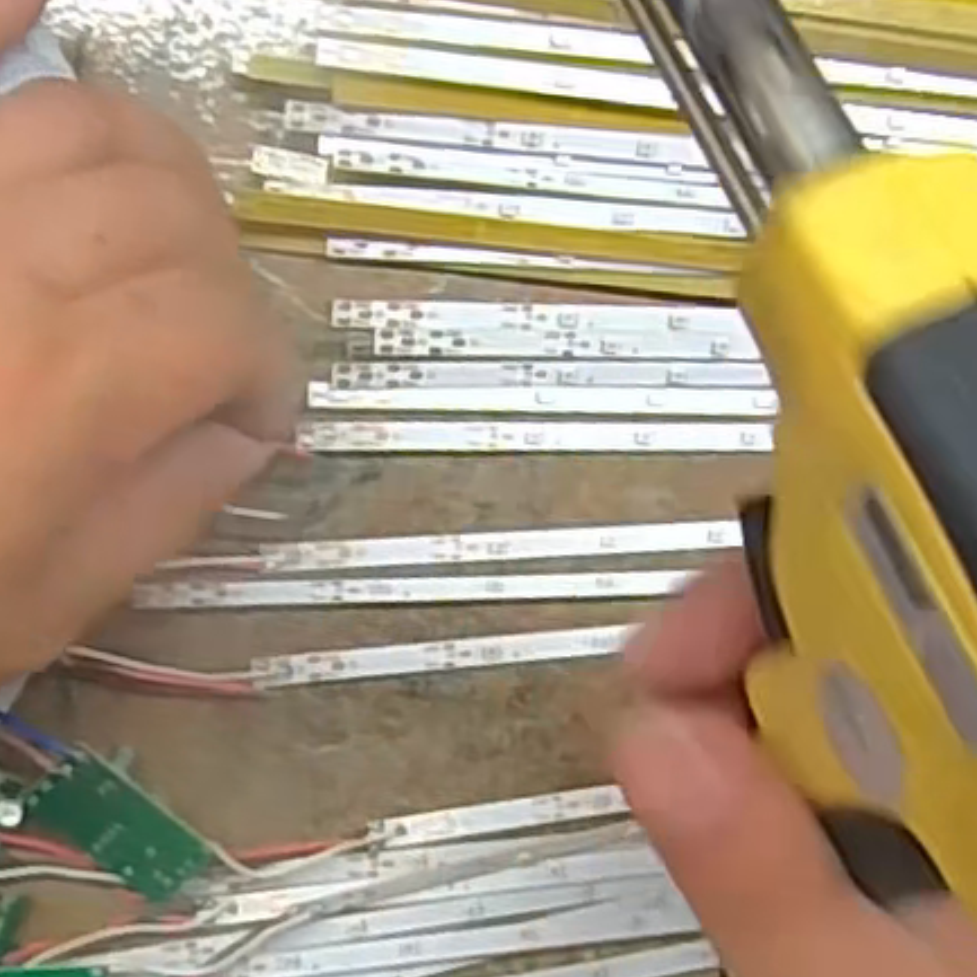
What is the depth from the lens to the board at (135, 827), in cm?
26.8
